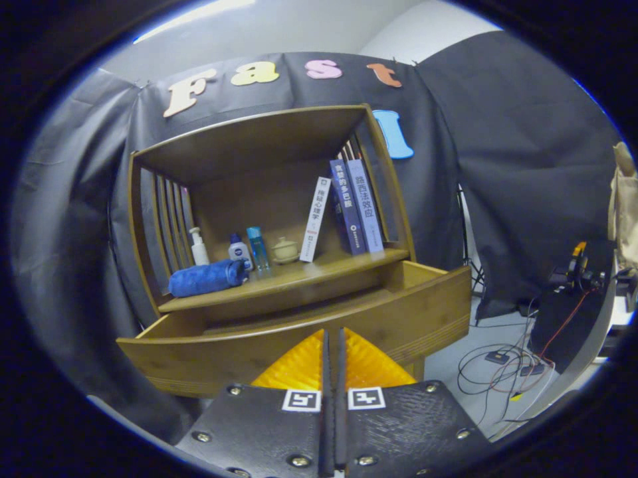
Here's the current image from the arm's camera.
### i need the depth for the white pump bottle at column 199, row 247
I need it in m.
0.572 m

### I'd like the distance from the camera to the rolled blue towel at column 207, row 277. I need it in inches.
15.8 in

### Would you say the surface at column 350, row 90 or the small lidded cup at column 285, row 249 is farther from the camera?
The surface at column 350, row 90

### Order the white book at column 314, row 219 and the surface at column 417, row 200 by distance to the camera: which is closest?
The white book at column 314, row 219

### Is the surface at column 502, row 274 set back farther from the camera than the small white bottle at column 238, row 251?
Yes

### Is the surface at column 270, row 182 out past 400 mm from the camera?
Yes

